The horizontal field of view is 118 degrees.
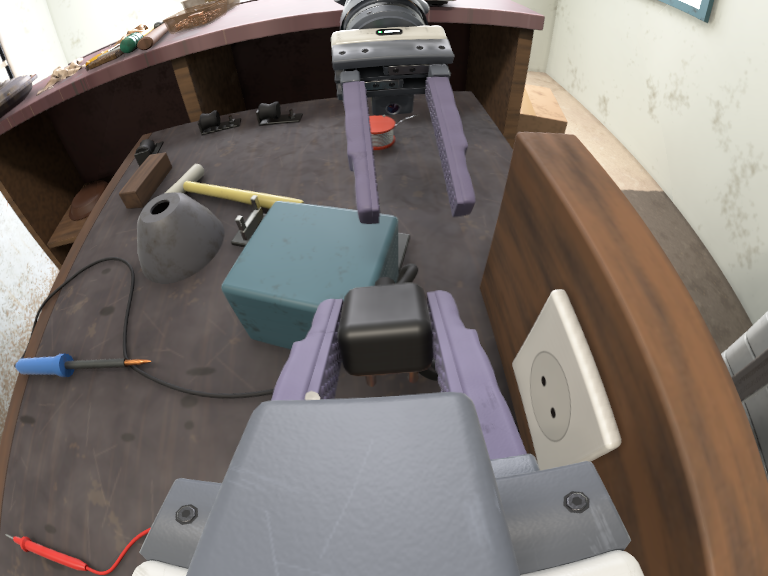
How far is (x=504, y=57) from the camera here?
2.051 ft

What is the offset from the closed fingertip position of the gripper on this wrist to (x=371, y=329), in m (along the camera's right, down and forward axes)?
(-0.006, 0.004, -0.035)

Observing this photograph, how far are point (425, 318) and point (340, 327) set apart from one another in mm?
32

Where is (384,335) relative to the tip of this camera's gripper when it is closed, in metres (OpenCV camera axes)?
(-0.001, 0.006, -0.036)

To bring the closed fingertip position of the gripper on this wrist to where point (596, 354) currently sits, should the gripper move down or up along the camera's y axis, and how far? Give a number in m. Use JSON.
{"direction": "down", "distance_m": 0.019}

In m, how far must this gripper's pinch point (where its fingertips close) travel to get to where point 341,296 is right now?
0.078

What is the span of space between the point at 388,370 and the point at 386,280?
52mm

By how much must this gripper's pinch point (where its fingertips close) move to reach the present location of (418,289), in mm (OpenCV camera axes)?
(13, -10, -12)

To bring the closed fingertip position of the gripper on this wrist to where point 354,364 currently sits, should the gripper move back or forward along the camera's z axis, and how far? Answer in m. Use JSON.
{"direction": "back", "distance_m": 0.031}

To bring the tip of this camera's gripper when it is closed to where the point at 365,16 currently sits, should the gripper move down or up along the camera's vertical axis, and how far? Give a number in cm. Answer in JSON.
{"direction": "up", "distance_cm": 20.2}

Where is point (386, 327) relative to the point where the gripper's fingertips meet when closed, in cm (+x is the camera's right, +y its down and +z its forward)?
(0.0, 0.3, -3.5)

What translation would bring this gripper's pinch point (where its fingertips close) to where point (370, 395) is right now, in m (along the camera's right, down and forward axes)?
(-0.011, 0.071, 0.108)

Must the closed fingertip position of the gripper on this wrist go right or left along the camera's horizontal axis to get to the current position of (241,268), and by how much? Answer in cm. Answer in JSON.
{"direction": "left", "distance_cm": 10.5}

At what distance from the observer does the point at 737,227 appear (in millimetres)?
1097

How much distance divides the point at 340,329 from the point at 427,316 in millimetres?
33

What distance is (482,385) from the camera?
98mm

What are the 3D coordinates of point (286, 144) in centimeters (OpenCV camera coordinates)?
(-14.2, -20.8, 50.4)

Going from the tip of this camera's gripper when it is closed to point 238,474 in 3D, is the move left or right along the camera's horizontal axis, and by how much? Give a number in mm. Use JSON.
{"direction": "left", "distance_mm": 18}

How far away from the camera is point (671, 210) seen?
57.79 inches

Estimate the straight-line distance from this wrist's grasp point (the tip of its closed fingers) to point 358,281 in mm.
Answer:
83
